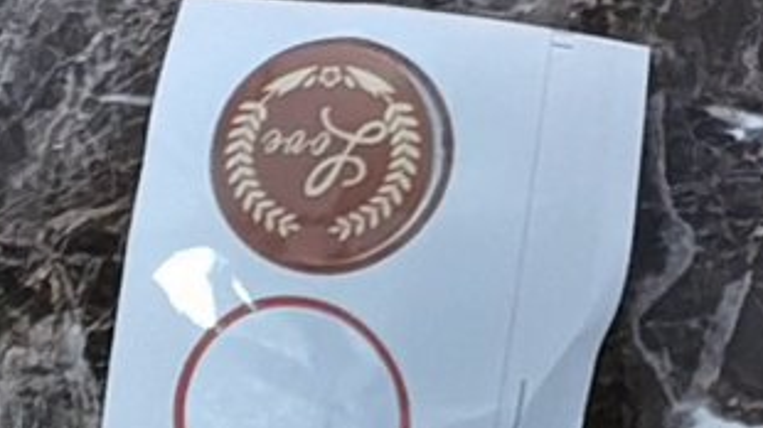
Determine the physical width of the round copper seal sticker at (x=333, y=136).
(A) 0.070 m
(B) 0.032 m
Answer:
B
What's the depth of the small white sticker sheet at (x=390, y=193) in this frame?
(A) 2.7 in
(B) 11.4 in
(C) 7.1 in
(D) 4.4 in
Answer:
D
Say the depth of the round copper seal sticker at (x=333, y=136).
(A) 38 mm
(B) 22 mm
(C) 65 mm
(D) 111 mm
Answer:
D
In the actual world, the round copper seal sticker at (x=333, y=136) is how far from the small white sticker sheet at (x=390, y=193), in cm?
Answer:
1.1 cm.
